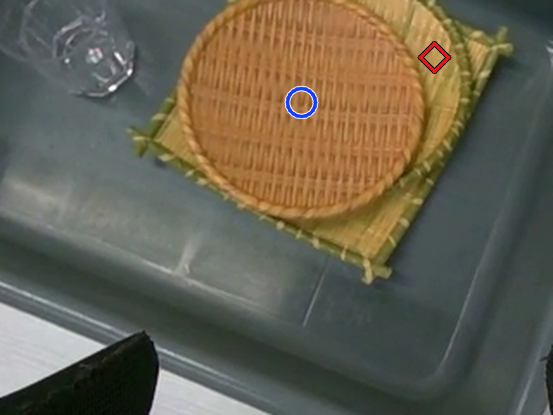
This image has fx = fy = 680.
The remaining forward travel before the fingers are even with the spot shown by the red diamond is 0.373 meters.
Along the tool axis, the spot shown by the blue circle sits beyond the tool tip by 0.335 meters.
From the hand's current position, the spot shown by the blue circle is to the left.
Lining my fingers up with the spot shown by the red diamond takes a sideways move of 0.048 meters right.
